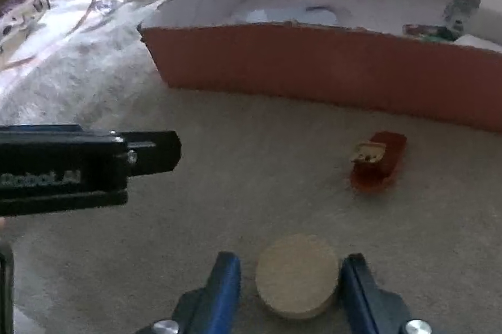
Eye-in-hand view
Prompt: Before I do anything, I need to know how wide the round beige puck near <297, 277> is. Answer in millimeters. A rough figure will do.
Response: 29 millimetres

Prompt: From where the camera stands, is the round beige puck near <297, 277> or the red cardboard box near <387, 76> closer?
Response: the round beige puck

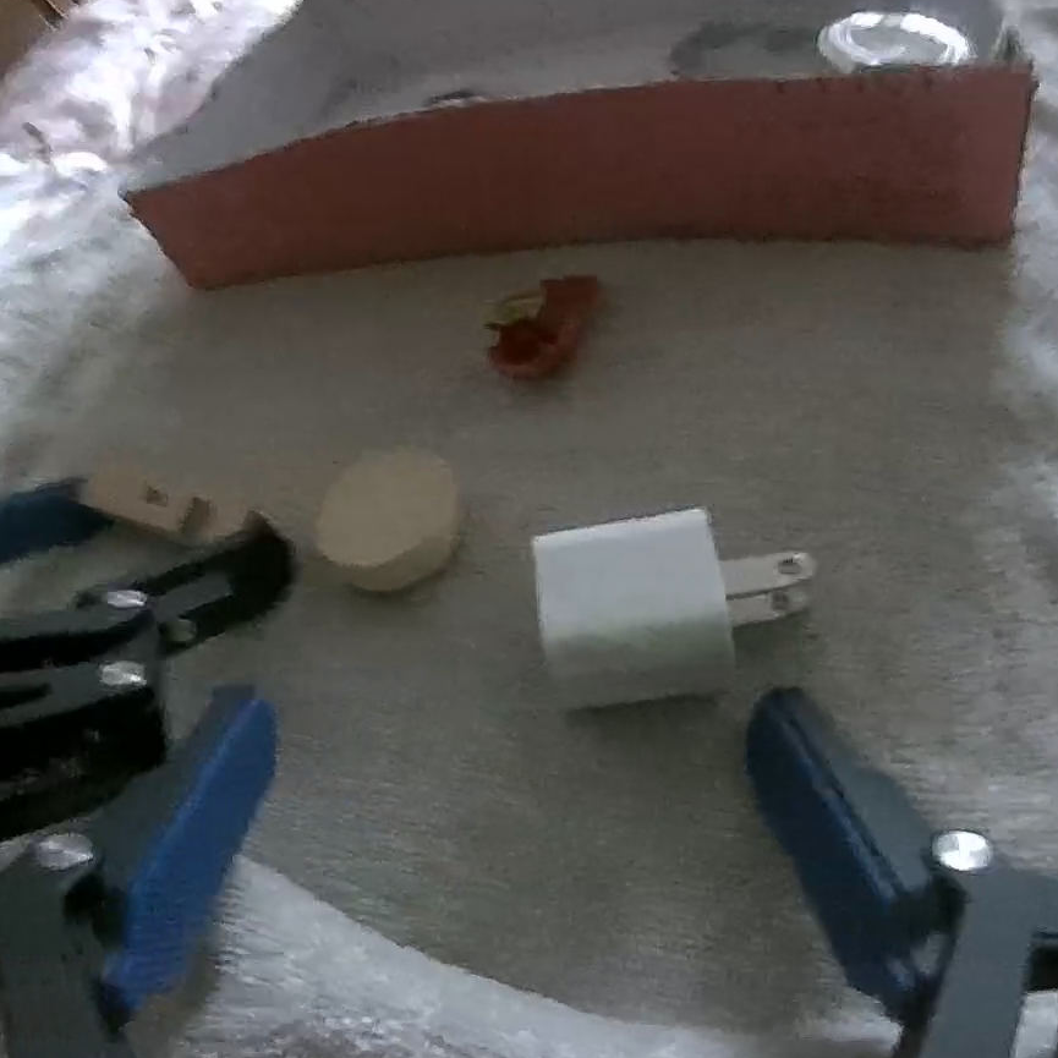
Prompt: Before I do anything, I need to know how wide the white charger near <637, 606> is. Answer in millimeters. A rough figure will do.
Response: 29 millimetres

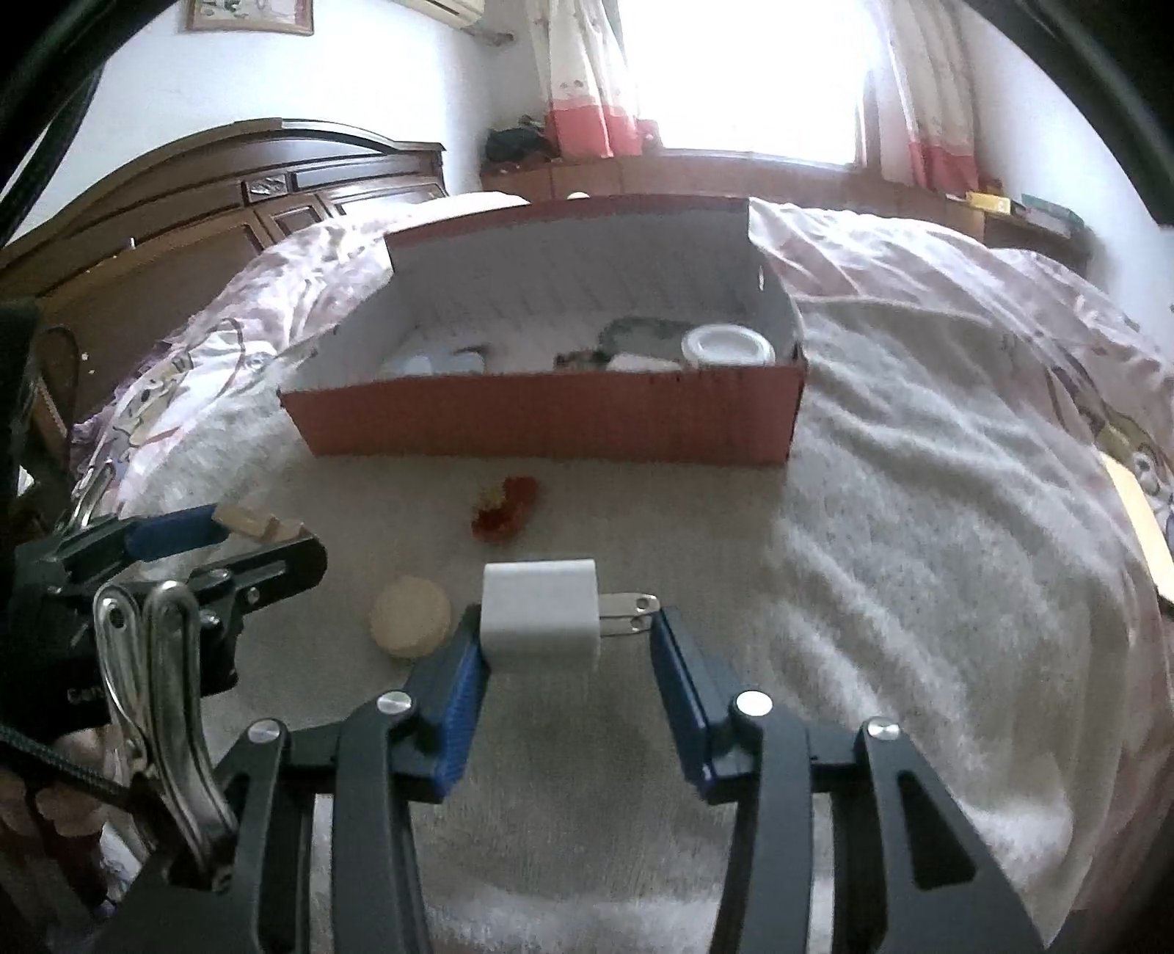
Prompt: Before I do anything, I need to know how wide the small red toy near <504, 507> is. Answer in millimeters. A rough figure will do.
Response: 20 millimetres

